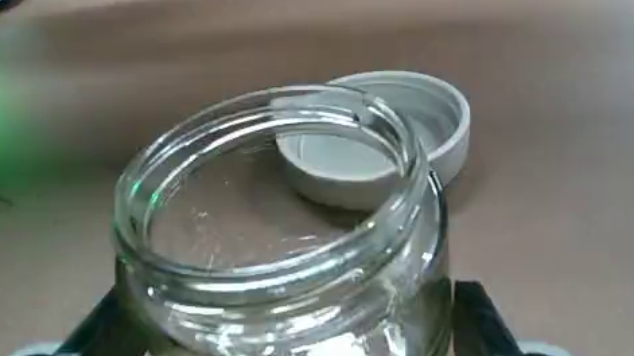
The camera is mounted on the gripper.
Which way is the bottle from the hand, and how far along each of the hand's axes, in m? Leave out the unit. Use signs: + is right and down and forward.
[-0.001, -0.023, -0.042]
